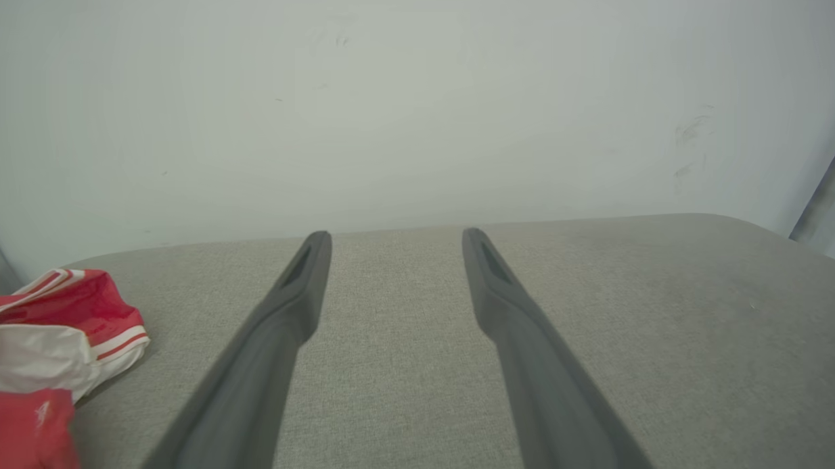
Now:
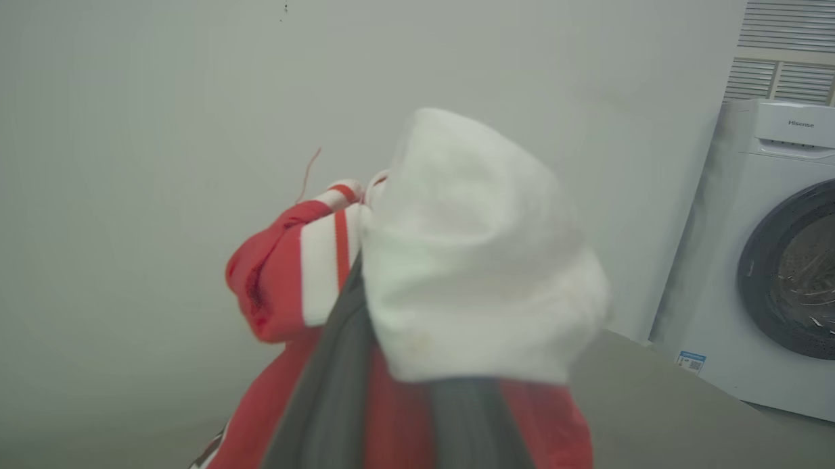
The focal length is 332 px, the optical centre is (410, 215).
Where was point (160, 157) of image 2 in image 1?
[294, 27]
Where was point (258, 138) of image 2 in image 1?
[372, 4]
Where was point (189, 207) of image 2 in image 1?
[318, 73]
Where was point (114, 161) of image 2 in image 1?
[259, 32]
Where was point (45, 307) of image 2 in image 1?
[218, 159]
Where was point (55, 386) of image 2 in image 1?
[228, 225]
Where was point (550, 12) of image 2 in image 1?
out of view
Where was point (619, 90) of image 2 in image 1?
out of view
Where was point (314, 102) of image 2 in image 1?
out of view
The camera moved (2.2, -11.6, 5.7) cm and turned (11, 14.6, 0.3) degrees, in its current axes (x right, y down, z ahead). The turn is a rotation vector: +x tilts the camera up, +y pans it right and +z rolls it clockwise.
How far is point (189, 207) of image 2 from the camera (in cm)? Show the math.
In image 1: (318, 73)
Lens distortion: small
With the camera's turn undone = (318, 73) rotated by (-11, -14.6, -0.3) degrees = (227, 133)
Disparity in y = 133 - 207 = -74 px
Pixels from centre = 133 - 215 = -82 px
Depth = (focal length * move down - pixels from centre * move ahead) / disparity = (332 * (-11.6) - (-82) * 5.7) / (-74) = (-3851.2 - (-467.4)) / (-74) = -3383.8 / (-74) = 45.7 cm
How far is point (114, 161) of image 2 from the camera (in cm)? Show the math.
In image 1: (259, 32)
Lens distortion: too large to triangulate
Depth ~ 40.7 cm
